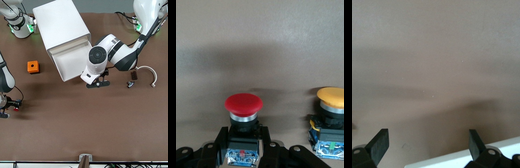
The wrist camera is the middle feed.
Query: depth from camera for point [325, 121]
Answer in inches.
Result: ~5.8 in
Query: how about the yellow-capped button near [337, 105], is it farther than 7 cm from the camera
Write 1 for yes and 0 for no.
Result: 1
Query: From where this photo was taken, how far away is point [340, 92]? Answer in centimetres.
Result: ~14.9 cm
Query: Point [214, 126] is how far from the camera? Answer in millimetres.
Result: ~182 mm
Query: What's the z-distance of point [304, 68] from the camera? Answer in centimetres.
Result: ~15.7 cm
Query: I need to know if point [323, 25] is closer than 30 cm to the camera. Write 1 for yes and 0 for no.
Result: 1
